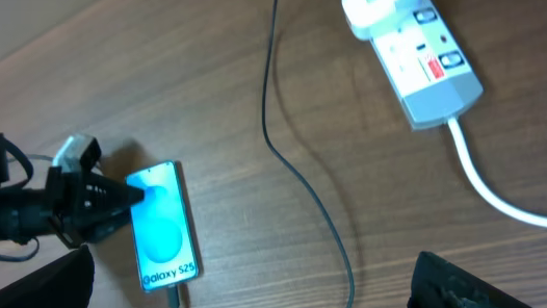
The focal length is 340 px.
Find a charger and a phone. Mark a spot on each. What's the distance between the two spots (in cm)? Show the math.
Charger: at (393, 18), depth ≈ 31.7 cm
Phone: at (159, 222), depth ≈ 40.9 cm
Offset in the image plane ≈ 32.6 cm
Depth offset = 40.9 - 31.7 = 9.2 cm
Distance = √(offset in the image plane² + depth offset²) = √(32.6² + 9.2²) = 33.9 cm
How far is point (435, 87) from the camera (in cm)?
30.5
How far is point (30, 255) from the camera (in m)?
0.50
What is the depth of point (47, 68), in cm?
59.6
